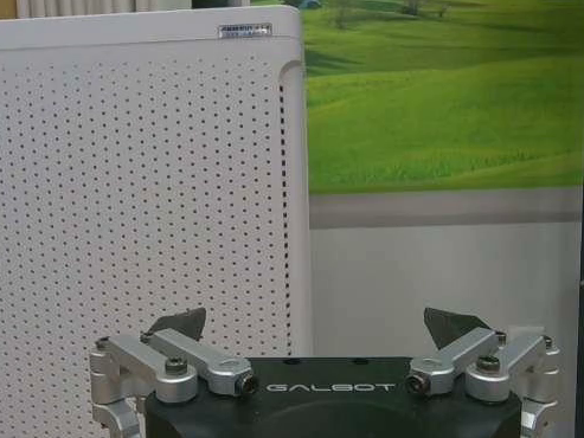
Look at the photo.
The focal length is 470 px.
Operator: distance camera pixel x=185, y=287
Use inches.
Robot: Its depth is about 25.5 in.
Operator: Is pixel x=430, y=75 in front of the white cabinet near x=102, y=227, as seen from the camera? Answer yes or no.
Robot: no
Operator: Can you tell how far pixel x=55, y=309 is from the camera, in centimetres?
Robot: 66.7 cm from the camera.
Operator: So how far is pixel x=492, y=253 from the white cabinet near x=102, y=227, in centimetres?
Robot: I'd say 89.1 cm.
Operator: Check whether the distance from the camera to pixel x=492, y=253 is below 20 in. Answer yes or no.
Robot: no
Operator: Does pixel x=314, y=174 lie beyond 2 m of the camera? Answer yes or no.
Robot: no
